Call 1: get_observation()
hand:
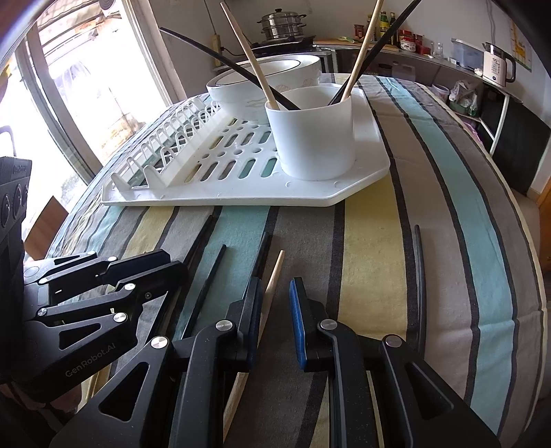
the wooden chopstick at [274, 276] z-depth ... 13.1 cm
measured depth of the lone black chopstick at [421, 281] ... 10.8 cm
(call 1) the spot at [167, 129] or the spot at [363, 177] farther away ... The spot at [167, 129]
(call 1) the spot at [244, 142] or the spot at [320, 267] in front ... The spot at [320, 267]
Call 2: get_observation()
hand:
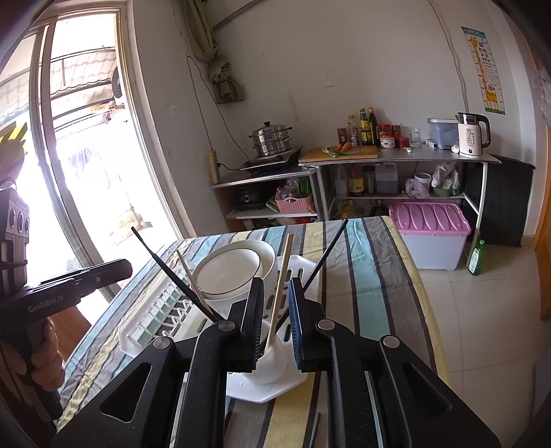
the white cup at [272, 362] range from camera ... 20.3 cm
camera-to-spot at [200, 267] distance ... 37.0 cm
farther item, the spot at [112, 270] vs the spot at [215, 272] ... The spot at [215, 272]
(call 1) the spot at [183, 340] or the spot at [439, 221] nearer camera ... The spot at [183, 340]
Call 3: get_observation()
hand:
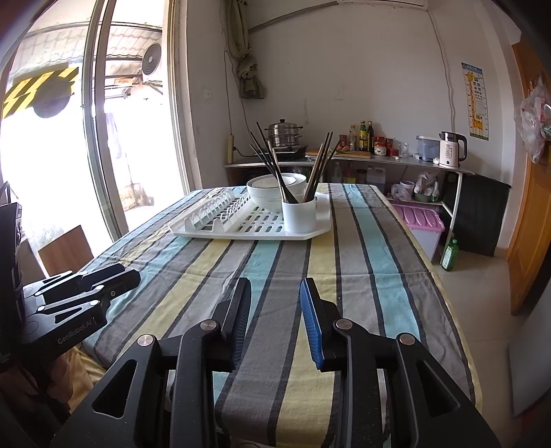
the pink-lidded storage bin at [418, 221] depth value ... 121.1 cm
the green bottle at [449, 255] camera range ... 110.3 cm
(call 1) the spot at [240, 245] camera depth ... 15.4 cm
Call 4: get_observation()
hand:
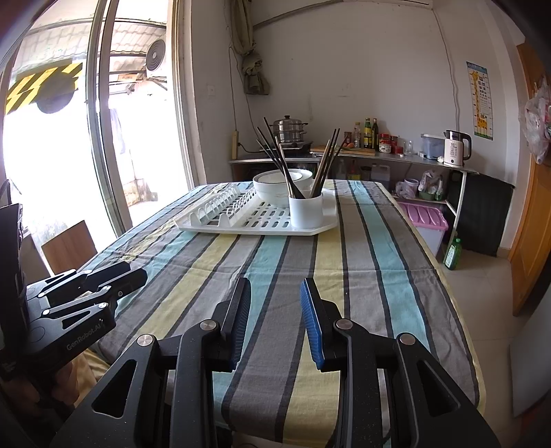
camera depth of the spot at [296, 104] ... 160.9 cm
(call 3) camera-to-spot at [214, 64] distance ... 121.0 cm
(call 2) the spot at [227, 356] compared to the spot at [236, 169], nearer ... The spot at [227, 356]
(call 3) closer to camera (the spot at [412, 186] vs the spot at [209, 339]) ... The spot at [209, 339]
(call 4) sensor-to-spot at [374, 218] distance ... 44.6 cm
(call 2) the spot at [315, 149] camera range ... 134.0 cm
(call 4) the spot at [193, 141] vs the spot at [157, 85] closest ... The spot at [193, 141]
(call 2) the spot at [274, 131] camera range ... 122.4 cm
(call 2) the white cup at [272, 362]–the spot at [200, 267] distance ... 22.8 cm
